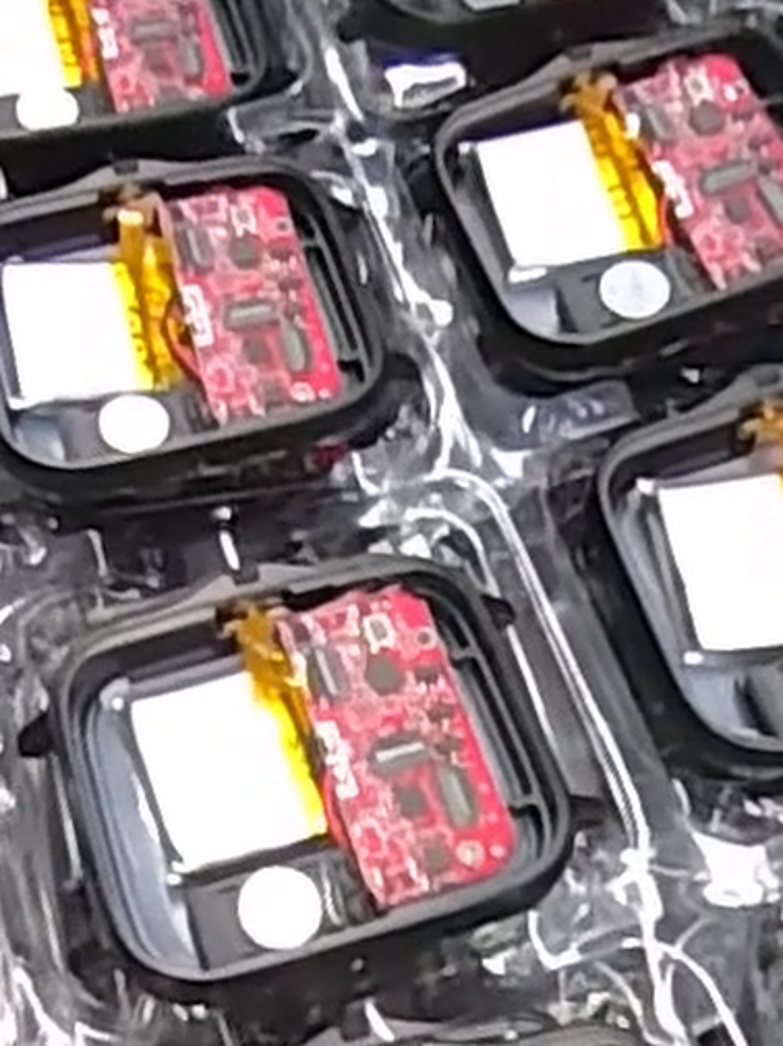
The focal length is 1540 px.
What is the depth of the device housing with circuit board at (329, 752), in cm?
14.5
